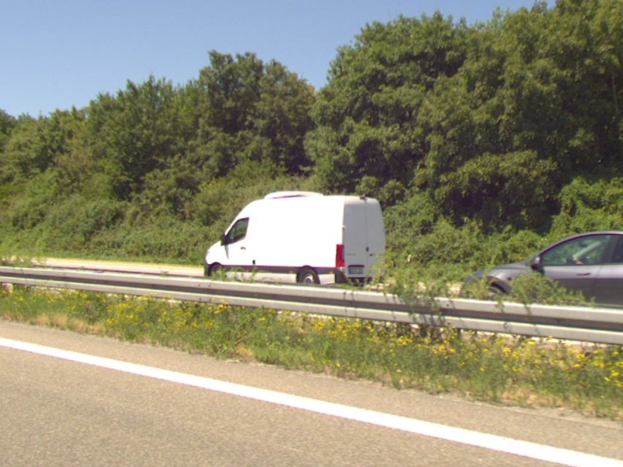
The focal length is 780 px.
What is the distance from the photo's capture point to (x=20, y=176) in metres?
73.0

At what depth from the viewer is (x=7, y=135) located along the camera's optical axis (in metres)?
80.2

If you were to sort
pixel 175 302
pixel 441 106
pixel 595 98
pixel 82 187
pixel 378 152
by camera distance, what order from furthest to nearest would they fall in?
pixel 82 187 > pixel 378 152 > pixel 441 106 > pixel 595 98 > pixel 175 302

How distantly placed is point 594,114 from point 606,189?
401cm

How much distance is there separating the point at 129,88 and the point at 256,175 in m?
13.4

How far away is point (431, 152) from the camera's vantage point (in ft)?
122

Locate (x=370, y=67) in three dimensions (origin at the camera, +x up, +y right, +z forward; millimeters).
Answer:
(8494, 3087, 40878)

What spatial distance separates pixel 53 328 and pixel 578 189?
2554cm

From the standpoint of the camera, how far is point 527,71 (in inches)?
1310

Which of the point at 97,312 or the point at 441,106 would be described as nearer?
the point at 97,312

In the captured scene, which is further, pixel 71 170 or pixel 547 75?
pixel 71 170

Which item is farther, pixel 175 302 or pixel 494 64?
pixel 494 64

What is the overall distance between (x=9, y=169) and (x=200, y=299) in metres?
68.2

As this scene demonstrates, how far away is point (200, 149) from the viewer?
55.1m

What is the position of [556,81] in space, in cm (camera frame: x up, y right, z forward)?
(616, 1019, 3229)

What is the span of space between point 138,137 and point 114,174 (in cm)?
318

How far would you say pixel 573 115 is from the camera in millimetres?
34954

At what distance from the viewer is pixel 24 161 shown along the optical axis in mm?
71437

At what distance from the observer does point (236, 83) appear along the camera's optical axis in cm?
5400

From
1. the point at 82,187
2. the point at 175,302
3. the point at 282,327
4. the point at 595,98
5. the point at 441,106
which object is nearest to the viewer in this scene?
the point at 282,327

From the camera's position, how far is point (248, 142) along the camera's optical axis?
172 feet

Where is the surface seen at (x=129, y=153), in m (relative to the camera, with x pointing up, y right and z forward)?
(5.66, -13.19, 57.21)

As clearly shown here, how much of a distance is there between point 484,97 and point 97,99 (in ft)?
149
